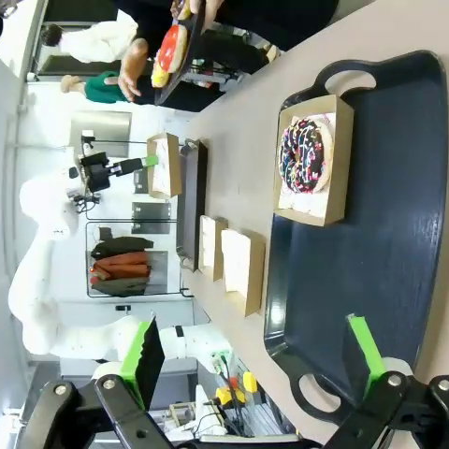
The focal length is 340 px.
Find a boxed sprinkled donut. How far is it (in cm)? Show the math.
Location: (314, 126)
Edges: (308, 224), (317, 98)
Size in pixels = √((317 − 308)² + (224 − 98)²) = 126 px
True size ≈ 15.1 cm
Distance = focal length × true size / size in pixels = 340 × 15.1 / 126 = 40.7 cm
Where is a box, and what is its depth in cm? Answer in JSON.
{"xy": [331, 196], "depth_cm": 35.8}
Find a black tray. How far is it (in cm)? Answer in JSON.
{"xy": [367, 266], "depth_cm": 34.5}
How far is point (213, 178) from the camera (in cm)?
87.9
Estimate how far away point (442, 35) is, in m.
0.235
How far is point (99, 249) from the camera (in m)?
3.920
